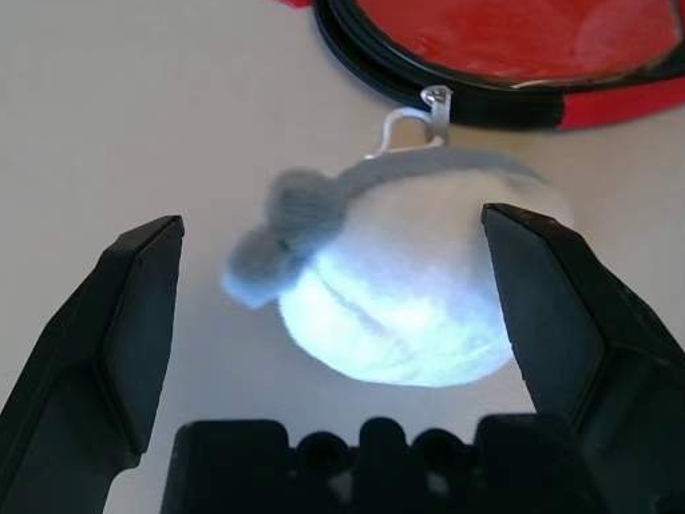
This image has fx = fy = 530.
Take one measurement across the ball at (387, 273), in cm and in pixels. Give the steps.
Physical size ≈ 6.7 cm
Endpoints: (336, 370), (454, 147)
Size in pixels = √((454 − 336)² + (370 − 147)²) = 252 px
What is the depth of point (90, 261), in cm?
20.9
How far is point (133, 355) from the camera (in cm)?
9.0
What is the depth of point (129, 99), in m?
0.246
